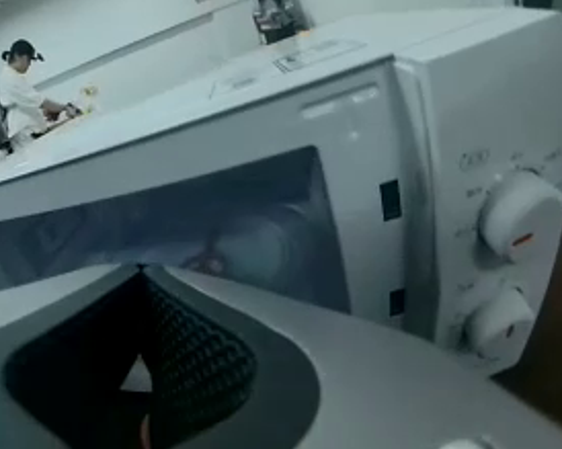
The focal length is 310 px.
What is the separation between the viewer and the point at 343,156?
6.64 inches

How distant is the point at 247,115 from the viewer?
14.7cm

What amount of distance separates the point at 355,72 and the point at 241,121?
0.06m

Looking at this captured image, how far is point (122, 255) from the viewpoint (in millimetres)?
411

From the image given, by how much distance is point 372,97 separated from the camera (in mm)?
151

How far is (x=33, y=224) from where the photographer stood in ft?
0.91

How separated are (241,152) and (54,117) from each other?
257.2 cm

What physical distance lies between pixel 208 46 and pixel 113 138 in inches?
192.19

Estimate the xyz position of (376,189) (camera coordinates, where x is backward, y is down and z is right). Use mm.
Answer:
(-182, -17, 52)

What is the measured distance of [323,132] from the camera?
0.16m

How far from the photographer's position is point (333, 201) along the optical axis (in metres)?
0.18

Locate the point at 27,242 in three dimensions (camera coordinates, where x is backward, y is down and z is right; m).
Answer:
(-0.264, 0.039, -0.257)

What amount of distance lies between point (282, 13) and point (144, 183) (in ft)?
11.95

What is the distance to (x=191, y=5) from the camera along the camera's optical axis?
376.2 cm

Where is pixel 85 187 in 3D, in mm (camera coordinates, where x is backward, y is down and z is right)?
(-159, -16, -113)

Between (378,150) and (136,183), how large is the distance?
0.13m

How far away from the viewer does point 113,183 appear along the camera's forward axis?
15.9 centimetres
